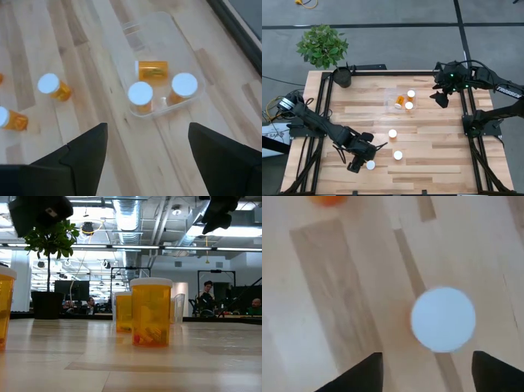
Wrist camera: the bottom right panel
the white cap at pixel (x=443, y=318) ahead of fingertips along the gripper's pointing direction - 6.1 cm
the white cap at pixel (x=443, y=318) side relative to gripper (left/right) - right
